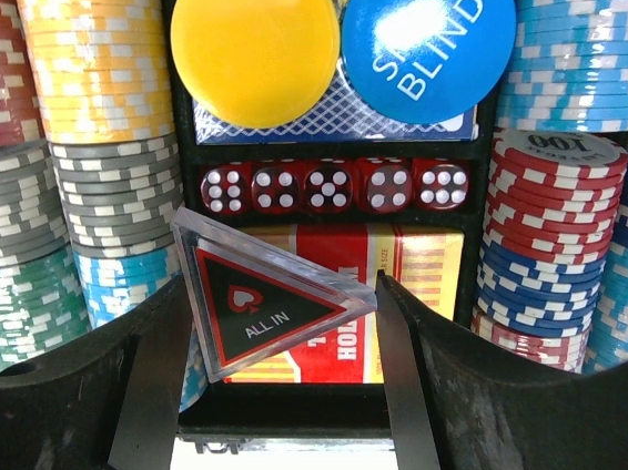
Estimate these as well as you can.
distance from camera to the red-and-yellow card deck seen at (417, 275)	16.0 centimetres
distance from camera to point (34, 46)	11.7 centimetres
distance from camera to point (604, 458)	4.3 centimetres
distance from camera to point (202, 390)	17.3 centimetres
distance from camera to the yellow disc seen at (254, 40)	12.7 centimetres
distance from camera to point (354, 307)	14.3 centimetres
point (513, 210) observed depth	13.9 centimetres
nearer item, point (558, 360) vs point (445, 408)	Point (445, 408)
